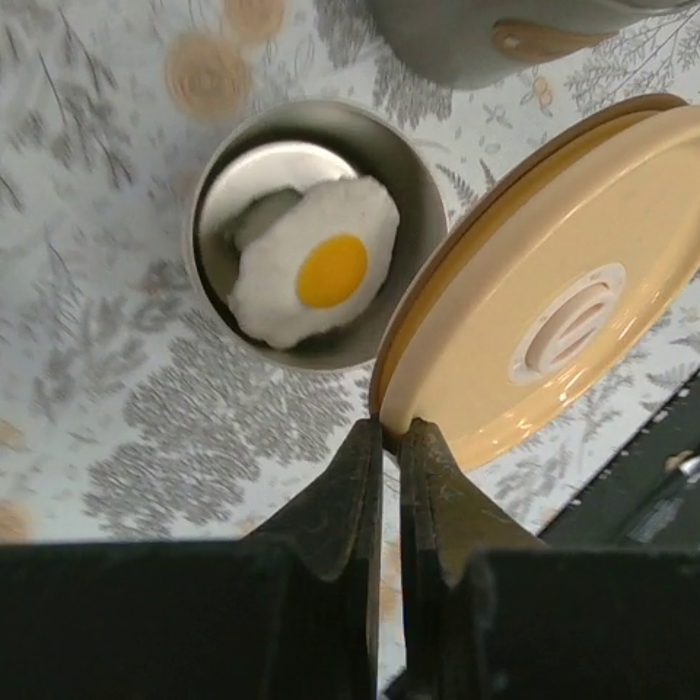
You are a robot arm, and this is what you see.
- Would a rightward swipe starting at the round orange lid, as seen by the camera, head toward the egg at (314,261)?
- No.
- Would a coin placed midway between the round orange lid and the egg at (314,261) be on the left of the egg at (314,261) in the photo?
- No.
